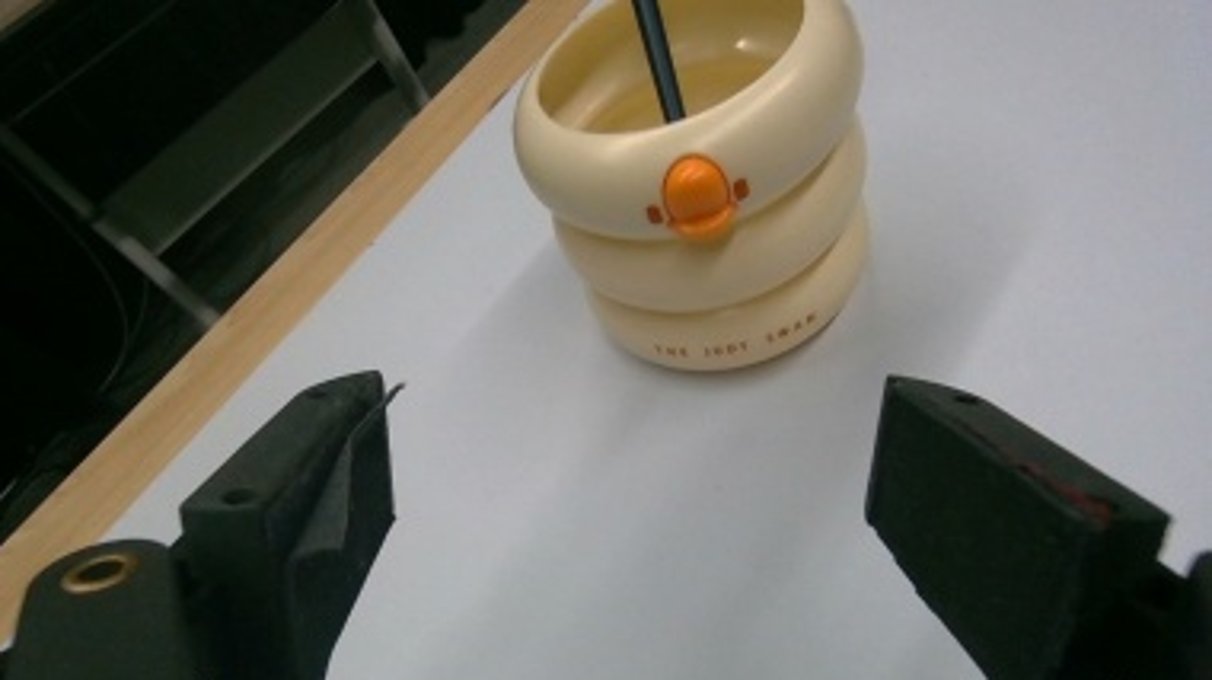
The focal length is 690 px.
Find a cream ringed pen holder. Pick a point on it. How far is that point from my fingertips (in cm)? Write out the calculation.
Where the fingertips would meet: pixel (624, 423), depth ≈ 11.2 cm
Cream ringed pen holder: pixel (709, 215), depth ≈ 17.8 cm
Ahead = object depth - fingertip depth = 17.8 - 11.2 = 6.6 cm
Right of the fingertips ≈ 2.8 cm
Down from the fingertips ≈ -5.0 cm
Distance = √(ahead² + right² + down²) = √(6.6² + 2.8² + (-5.0)²) = 8.7 cm
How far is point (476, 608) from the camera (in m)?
0.230
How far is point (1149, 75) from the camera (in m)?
0.251
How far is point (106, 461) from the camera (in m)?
0.386
